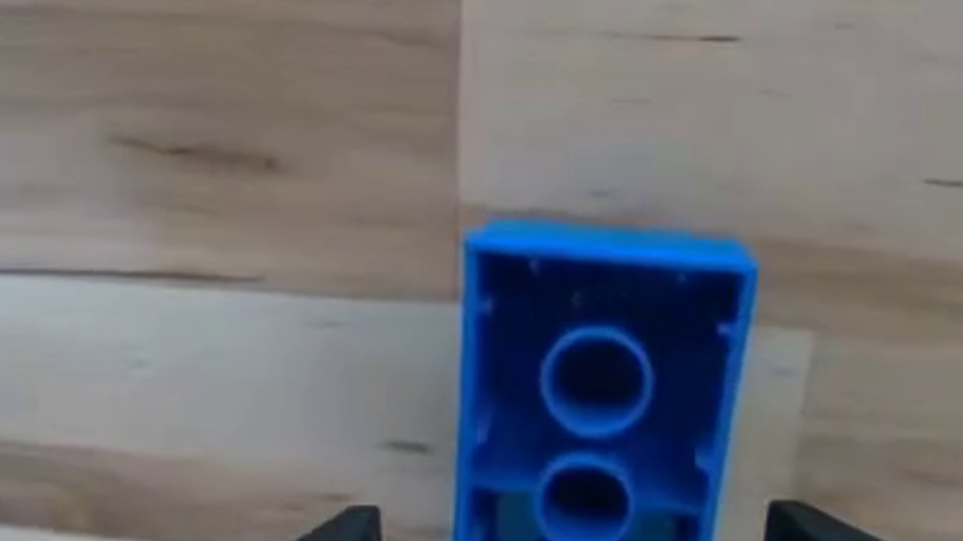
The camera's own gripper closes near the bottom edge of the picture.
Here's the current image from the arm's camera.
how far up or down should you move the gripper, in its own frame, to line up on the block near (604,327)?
up by 0.028 meters
